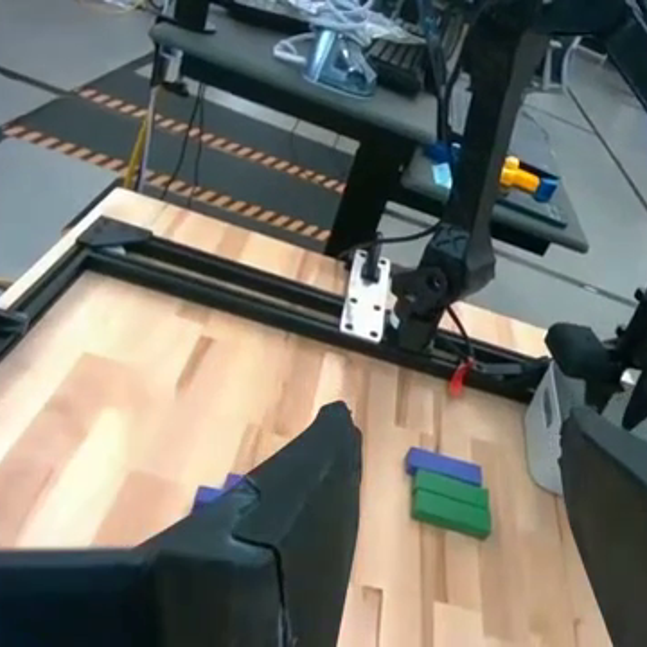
Operator: Is the green block at 437,511 positioned less than 340 millimeters from the arm's fingertips? Format: JSON
Robot: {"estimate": false}
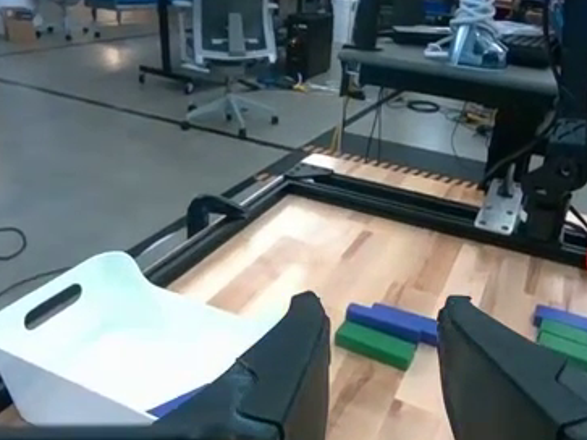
Operator: Is the white bin at 136,343 positioned less than 300 millimeters from the arm's fingertips? Format: JSON
Robot: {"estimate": false}
